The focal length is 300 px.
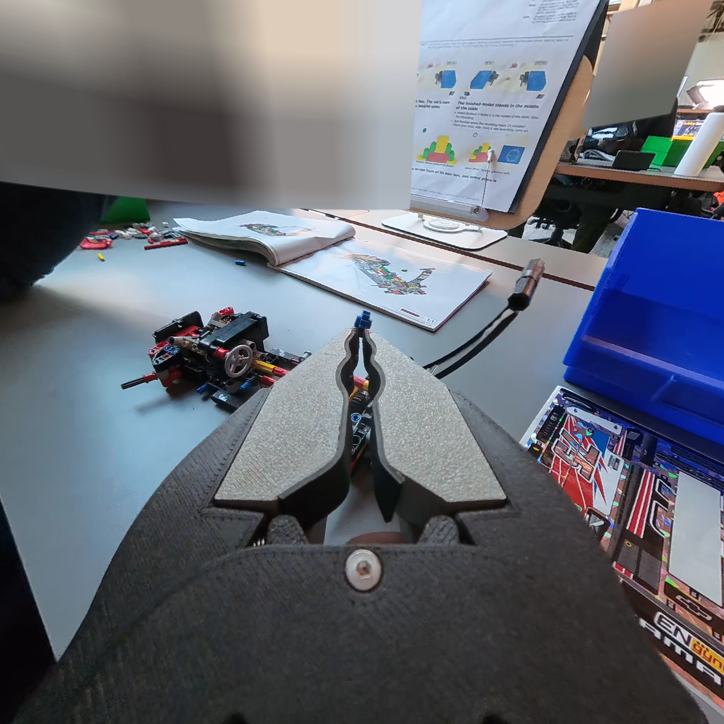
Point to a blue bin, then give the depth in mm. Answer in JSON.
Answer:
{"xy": [658, 313], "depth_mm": 365}

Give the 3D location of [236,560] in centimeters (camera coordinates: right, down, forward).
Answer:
(-2.1, 3.3, 5.1)

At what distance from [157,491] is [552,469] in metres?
0.223

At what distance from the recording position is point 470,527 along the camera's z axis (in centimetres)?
6.0

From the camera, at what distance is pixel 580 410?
245 mm

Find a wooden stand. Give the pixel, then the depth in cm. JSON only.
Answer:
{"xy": [562, 135], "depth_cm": 40.5}

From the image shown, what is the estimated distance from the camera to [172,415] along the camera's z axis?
0.227m

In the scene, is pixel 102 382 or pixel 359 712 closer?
pixel 359 712

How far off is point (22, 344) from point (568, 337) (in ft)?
1.790

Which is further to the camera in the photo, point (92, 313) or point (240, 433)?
point (92, 313)

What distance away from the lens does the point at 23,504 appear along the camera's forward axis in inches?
6.83

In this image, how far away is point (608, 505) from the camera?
0.186 m

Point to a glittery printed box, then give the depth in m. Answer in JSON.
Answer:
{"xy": [626, 490], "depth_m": 0.193}

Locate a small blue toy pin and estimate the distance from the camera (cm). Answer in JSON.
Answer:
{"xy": [363, 319], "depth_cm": 15.0}

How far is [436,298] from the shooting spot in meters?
0.385

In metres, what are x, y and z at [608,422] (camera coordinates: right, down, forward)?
(0.191, 0.047, 0.235)

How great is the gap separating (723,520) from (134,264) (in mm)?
643

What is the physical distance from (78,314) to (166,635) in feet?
1.347

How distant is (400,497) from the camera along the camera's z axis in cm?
7.1

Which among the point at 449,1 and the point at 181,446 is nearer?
the point at 181,446

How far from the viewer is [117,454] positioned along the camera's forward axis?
0.659 feet
